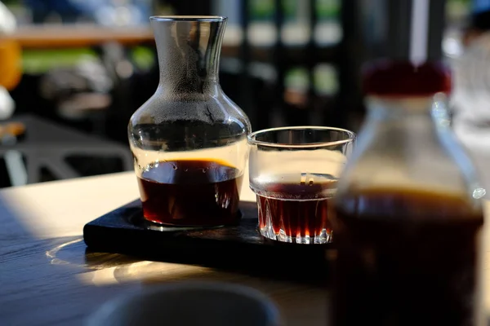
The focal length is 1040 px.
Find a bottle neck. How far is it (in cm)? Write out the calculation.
Position in the image: (409, 111)
Edges: (368, 109), (447, 112)
Span in pixels = sqrt((447 - 368)^2 + (112 - 109)^2) = 79 px
Actual span: about 4.1 cm
Distance from the camera = focal length * actual span / span in pixels = 1040 * 4.1 / 79 = 54.0 cm
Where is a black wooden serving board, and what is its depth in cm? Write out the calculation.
Position in the image: (206, 246)
Edges: (83, 229), (326, 263)
Span in pixels = sqrt((326 - 83)^2 + (263 - 229)^2) = 245 px
Actual span: about 16.9 cm
Distance from the camera = focal length * actual span / span in pixels = 1040 * 16.9 / 245 = 71.7 cm
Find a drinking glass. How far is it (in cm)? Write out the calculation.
Position in the image: (297, 179)
Edges: (287, 241), (306, 126)
Span in pixels = sqrt((306 - 287)^2 + (241 - 126)^2) = 117 px
Actual span: about 8.2 cm
Distance from the camera = focal length * actual span / span in pixels = 1040 * 8.2 / 117 = 72.9 cm
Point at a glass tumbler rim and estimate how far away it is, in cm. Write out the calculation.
Position in the image: (300, 145)
Edges: (247, 138), (355, 136)
Span in pixels = sqrt((355 - 247)^2 + (138 - 136)^2) = 108 px
Actual span: about 7.8 cm
Distance from the camera = focal length * actual span / span in pixels = 1040 * 7.8 / 108 = 75.1 cm
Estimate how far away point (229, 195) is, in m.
0.760
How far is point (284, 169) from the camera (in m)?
0.740
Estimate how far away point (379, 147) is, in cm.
55.2
